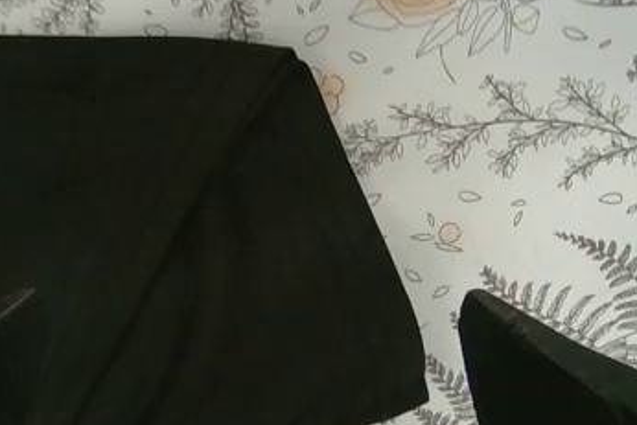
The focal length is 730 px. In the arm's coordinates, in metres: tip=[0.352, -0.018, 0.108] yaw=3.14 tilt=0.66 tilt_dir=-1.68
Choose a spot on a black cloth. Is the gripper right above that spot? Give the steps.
Black cloth: pixel (120, 302)
Going straight down, the gripper lands at: (233, 214)
Offset right in the picture: about -0.037 m
Offset up in the picture: about -0.029 m
Picture right, in the arm's axes = (cos(yaw), sin(yaw)) = (cos(3.14), sin(3.14)) = (-1.000, 0.002)
Picture up, in the arm's axes = (-sin(yaw), cos(yaw)) = (-0.002, -1.000)
Move = offset right * picture right + offset up * picture up = -0.037 * (-1.000, 0.002) + (-0.029) * (-0.002, -1.000) = (0.037, 0.029) m
Goal = tip + move = (0.352, -0.018) + (0.037, 0.029) = (0.389, 0.011) m
Length of the move = sqrt(0.037^2 + 0.029^2) = 0.047 m
Lined up (within 0.02 m)? 0.047 >= 0.02, so no
